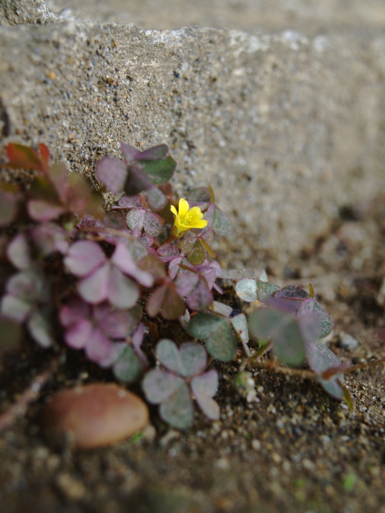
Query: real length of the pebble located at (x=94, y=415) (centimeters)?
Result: 1.8
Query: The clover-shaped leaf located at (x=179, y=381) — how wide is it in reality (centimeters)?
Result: 1.4
